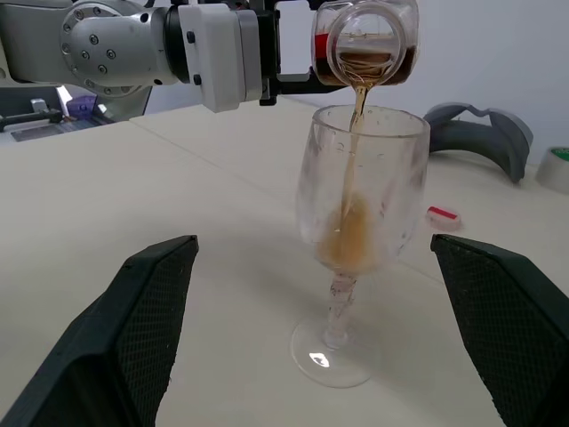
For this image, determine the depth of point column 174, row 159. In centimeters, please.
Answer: Close to 55 centimeters.
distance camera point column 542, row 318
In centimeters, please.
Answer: Depth: 6 centimeters.
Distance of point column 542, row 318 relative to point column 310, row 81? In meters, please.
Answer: About 0.20 meters, straight-line.
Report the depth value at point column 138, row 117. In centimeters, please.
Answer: It's roughly 74 centimeters from the lens.
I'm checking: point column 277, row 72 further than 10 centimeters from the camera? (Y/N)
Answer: Y
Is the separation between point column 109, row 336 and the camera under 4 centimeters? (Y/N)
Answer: N
